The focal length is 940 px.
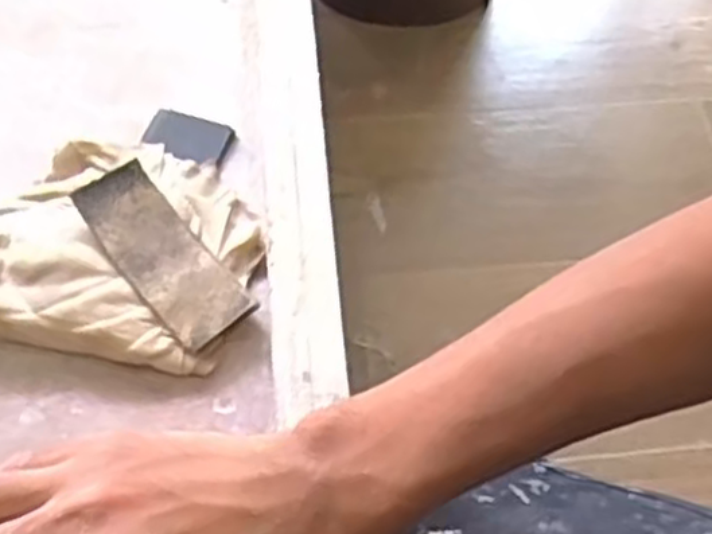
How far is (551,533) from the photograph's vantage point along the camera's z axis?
1.709 feet

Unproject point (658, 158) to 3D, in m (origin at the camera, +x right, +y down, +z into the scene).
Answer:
(0.333, -0.120, 1.027)

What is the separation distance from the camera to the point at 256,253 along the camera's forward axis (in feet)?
1.77

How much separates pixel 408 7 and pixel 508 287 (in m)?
0.37

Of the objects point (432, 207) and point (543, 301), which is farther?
point (432, 207)

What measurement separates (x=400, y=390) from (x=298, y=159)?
179mm

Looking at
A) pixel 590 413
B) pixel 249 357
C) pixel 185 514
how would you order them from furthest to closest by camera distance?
pixel 249 357 → pixel 590 413 → pixel 185 514

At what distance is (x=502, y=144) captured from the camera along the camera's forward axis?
103.1 centimetres

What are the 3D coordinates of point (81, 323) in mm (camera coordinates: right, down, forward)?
(-143, 29, 495)

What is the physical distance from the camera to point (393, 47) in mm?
1110

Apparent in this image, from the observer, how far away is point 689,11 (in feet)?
3.73

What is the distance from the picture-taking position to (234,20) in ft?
2.07

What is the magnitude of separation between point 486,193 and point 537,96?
5.75 inches

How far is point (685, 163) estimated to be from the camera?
102.2 centimetres

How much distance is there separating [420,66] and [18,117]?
607 mm

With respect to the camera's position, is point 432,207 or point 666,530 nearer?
point 666,530

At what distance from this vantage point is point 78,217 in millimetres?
519

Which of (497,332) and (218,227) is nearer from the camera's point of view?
(497,332)

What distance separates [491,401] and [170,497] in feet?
0.42

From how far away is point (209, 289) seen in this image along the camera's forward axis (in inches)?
20.32

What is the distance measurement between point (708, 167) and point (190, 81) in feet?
2.11

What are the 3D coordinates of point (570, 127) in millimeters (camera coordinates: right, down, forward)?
(240, -157, 1046)

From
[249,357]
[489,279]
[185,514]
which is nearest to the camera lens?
[185,514]
